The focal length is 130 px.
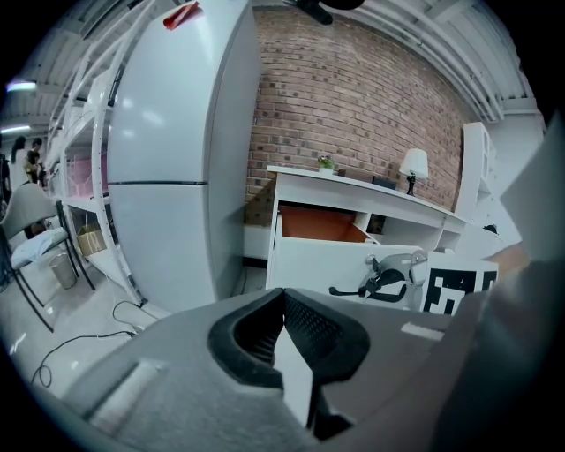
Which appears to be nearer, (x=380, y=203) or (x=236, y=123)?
(x=380, y=203)

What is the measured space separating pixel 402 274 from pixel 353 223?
34.1 centimetres

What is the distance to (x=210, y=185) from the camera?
0.386 metres

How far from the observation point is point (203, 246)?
38.9 centimetres

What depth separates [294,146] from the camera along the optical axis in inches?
32.50

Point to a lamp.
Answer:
(413,164)

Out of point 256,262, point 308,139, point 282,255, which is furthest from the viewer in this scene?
point 256,262

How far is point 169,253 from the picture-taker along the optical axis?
404 millimetres

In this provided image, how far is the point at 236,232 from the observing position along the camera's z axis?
0.785 meters

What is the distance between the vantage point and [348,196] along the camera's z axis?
1.276 feet

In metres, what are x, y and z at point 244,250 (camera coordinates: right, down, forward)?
(-0.309, 0.200, 1.062)

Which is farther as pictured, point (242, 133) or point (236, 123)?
point (242, 133)

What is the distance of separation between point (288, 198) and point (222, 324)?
0.371 m

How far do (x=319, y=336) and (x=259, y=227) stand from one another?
959mm

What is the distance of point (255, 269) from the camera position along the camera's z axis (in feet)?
3.503

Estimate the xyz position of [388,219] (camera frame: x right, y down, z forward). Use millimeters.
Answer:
(858, -52, 909)

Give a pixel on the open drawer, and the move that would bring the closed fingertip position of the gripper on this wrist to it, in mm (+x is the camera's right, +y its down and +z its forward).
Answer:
(328, 262), offset (65, 4, 88)

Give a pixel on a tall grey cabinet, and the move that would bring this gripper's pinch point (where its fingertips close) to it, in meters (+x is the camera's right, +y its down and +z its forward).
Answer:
(168, 159), offset (-0.333, -0.244, 0.182)

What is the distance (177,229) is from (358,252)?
0.491 m

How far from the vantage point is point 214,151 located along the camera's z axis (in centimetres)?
36.2
